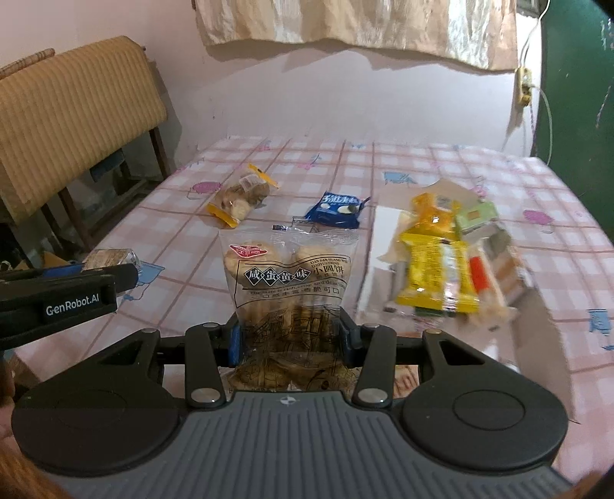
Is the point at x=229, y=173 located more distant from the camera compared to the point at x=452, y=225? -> Yes
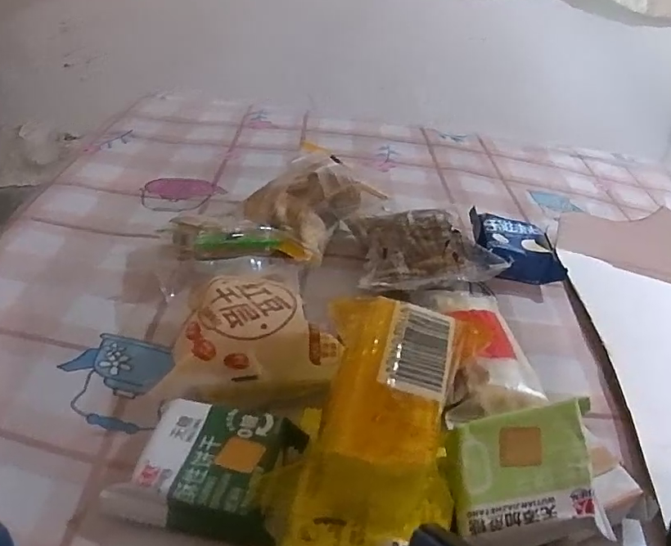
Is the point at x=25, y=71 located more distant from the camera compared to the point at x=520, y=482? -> Yes
